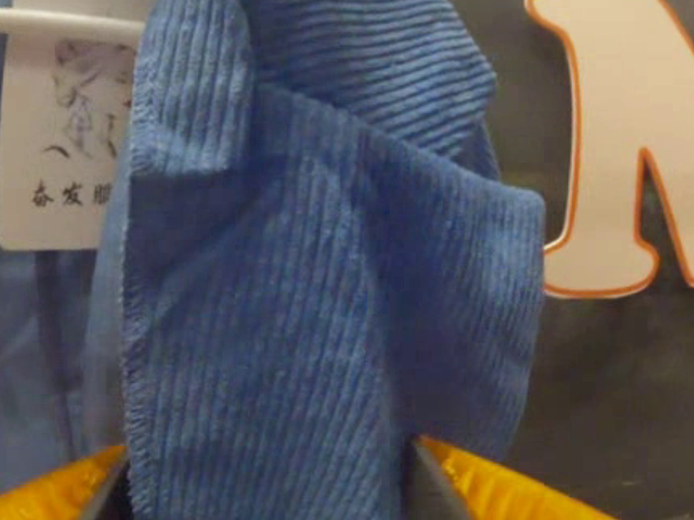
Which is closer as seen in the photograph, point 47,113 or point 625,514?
point 47,113

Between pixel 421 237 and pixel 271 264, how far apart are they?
0.138 feet

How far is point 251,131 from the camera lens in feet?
0.334

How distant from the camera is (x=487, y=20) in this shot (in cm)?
40.3

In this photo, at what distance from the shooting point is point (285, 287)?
10.6 centimetres

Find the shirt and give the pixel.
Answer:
(293, 292)

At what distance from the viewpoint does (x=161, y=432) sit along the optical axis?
9.6 centimetres

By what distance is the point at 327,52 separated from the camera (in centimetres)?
11.2

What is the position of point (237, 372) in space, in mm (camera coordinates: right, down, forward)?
(-22, 26, 102)

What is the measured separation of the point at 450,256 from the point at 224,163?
64 millimetres

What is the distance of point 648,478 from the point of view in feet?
1.329

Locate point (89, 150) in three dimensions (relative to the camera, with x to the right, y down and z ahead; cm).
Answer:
(-5.8, -2.9, 10.5)

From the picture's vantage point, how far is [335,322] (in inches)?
4.31

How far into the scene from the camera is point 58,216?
105 millimetres

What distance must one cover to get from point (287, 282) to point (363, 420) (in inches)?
1.58

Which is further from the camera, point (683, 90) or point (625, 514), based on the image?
point (625, 514)

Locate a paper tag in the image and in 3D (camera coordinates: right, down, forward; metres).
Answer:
(68, 131), at (-0.063, -0.034, 0.103)

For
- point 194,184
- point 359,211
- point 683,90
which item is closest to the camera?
point 194,184

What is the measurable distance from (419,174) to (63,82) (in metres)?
0.089
